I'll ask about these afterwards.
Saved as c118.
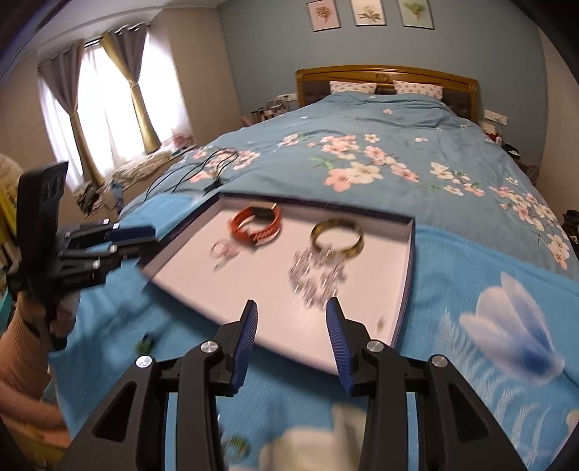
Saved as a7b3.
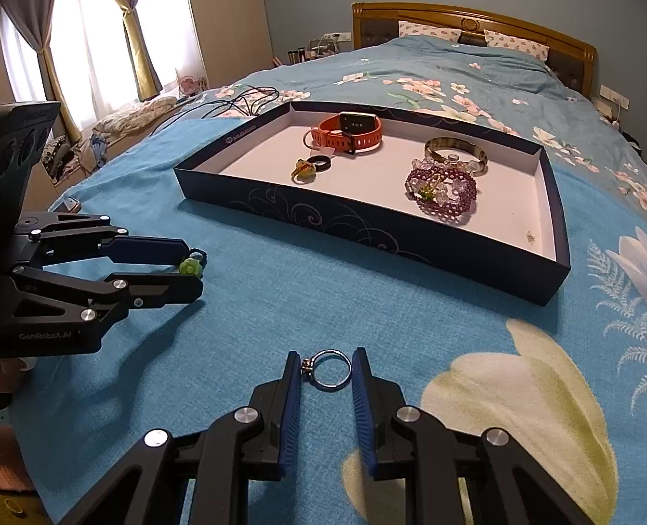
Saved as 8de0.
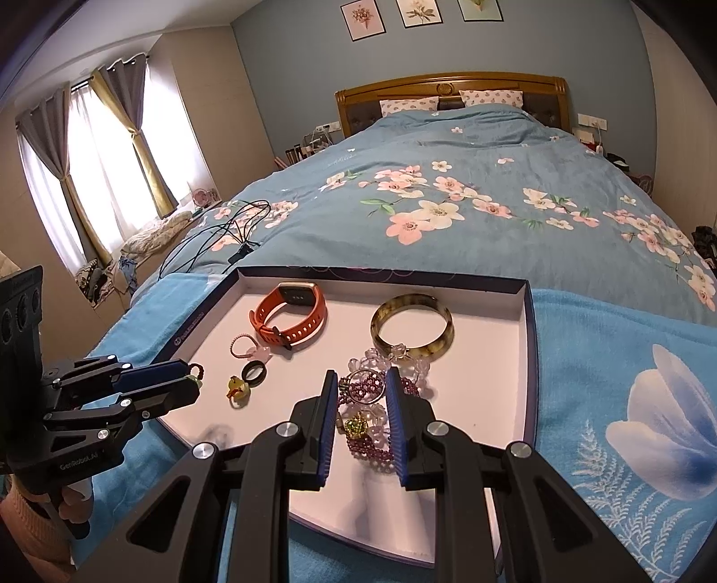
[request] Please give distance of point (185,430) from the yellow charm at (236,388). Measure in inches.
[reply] 2.6 inches
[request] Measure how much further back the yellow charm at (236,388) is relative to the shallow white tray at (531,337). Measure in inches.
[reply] 1.6 inches
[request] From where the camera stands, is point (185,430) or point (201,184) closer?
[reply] Point (185,430)
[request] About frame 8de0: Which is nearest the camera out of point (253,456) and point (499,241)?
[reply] Point (253,456)
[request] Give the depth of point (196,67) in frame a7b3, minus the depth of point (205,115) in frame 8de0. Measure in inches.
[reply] 10.5 inches
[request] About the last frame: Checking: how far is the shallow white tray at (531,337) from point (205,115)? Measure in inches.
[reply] 107.6 inches
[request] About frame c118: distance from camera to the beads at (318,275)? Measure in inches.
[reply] 8.8 inches
